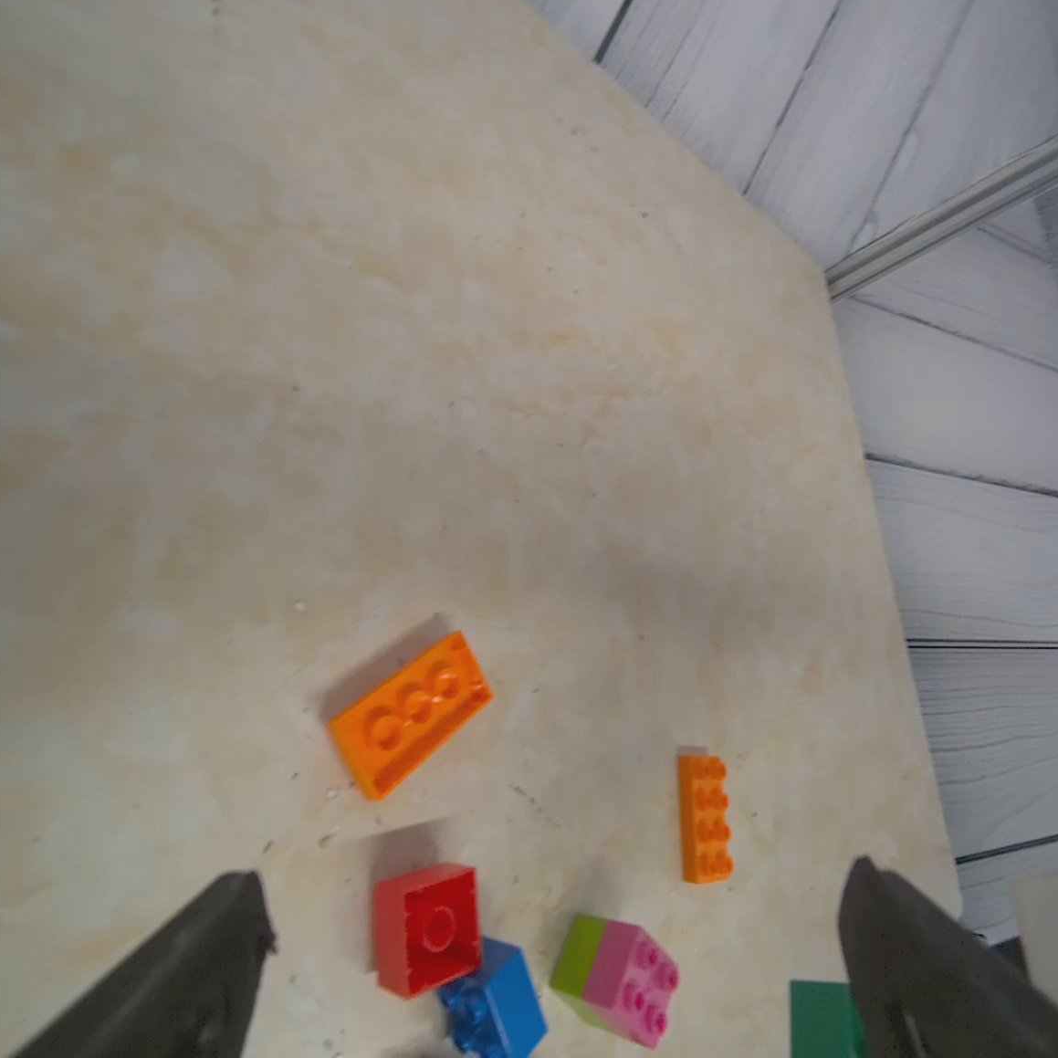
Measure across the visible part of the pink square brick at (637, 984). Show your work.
True span: about 3.6 cm
Opposite edges: (592, 969), (670, 996)
Span in pixels = sqrt((670 - 592)^2 + (996 - 969)^2) = 83 px
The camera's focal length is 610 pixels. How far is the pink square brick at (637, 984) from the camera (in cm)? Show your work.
Distance from the camera = focal length * true span / span in pixels = 610 * 3.6 / 83 = 26.5 cm
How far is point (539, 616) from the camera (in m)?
0.309
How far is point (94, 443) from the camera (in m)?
0.193
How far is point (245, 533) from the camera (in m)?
0.219
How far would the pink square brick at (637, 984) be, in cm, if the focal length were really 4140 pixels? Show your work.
Distance from the camera = focal length * true span / span in pixels = 4140 * 3.6 / 83 = 179.6 cm
